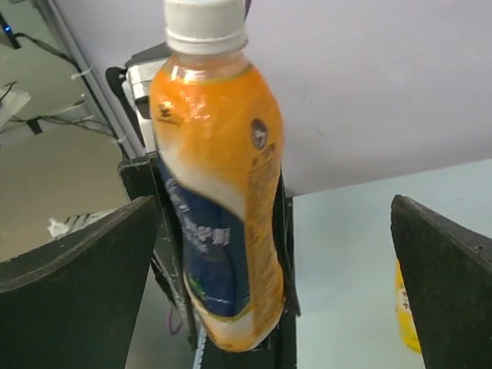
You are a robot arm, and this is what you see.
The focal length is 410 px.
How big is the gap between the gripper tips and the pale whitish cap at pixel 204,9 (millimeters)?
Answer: 74 mm
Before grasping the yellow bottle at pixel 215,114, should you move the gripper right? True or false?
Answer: false
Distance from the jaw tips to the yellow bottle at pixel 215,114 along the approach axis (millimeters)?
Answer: 29 mm
